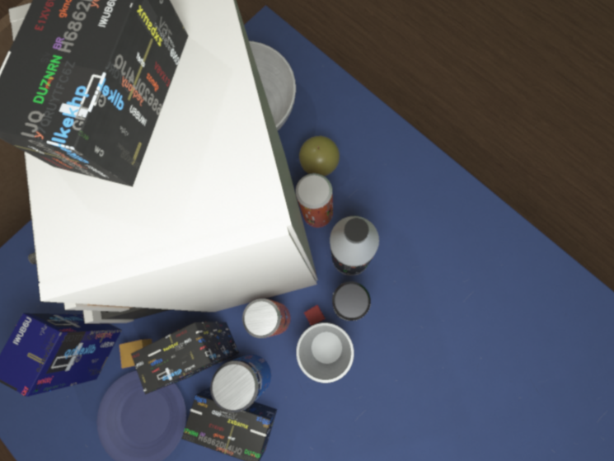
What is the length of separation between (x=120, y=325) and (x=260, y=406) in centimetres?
27.8

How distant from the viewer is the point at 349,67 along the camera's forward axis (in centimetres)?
154.1

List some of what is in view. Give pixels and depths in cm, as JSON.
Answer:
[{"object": "box", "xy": [183, 354], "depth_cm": 53.5}, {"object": "bottle", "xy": [353, 245], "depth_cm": 52.2}, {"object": "can", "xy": [315, 199], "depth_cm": 59.3}]

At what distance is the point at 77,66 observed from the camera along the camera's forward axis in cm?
24.9

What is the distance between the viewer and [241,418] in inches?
23.50

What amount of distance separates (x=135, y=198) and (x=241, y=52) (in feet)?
0.458

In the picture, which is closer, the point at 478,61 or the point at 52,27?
the point at 52,27

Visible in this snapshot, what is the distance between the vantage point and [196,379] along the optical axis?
0.682 meters

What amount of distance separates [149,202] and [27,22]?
13.2 cm

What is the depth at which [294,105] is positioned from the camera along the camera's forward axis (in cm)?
77.5

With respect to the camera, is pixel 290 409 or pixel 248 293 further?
pixel 290 409

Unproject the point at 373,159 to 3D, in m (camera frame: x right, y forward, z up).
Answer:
(0.120, 0.741, 0.128)

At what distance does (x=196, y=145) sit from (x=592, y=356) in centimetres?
68.2

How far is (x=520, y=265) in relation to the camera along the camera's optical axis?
684 mm

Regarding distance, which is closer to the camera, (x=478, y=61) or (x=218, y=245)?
(x=218, y=245)

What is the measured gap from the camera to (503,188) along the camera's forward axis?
55.23 inches

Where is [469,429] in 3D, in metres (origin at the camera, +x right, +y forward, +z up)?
(0.251, 0.638, -0.307)

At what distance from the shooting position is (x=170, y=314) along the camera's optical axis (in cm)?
70.8
